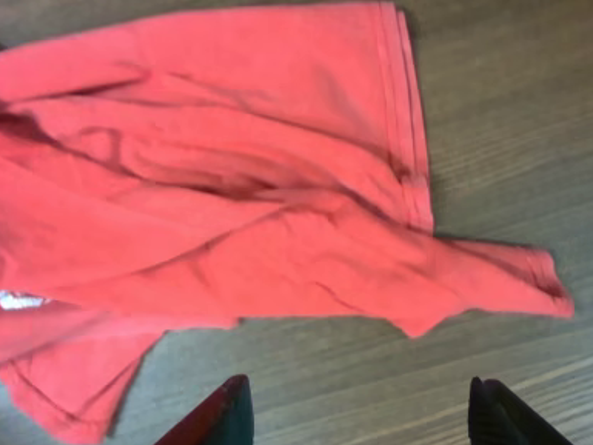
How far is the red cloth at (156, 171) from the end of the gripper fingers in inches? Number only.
10

